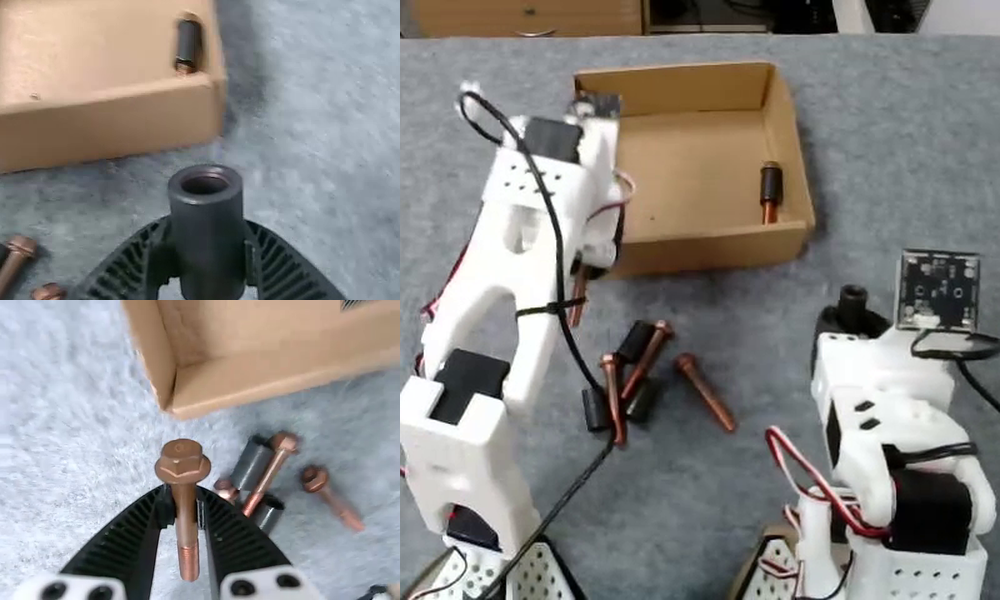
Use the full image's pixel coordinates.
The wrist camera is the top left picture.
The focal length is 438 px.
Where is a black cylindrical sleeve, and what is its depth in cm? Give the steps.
Pixel: (207, 266)
Edge pixels: (171, 238), (244, 234)
Size in pixels = sqrt((244 - 171)^2 + (238 - 234)^2) = 73 px
True size: about 2.0 cm
Distance from the camera = focal length * true size / size in pixels = 438 * 2.0 / 73 = 12.0 cm
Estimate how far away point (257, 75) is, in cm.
30.3
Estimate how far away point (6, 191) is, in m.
0.27
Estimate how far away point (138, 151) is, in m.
0.28
